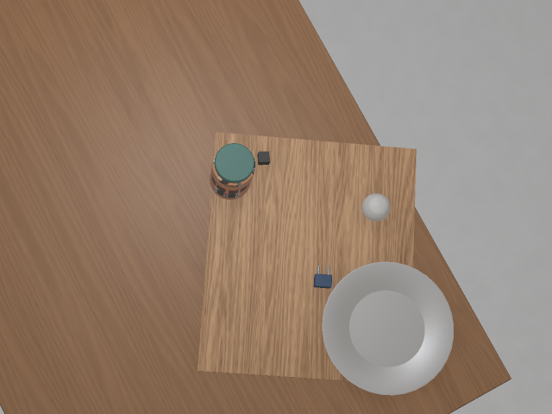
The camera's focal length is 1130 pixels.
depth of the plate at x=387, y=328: 2.26 m
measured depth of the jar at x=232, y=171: 2.16 m
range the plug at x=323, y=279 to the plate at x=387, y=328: 0.16 m
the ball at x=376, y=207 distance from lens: 2.26 m
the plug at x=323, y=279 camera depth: 2.25 m
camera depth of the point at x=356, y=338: 2.25 m
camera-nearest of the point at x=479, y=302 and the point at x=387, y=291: the point at x=387, y=291
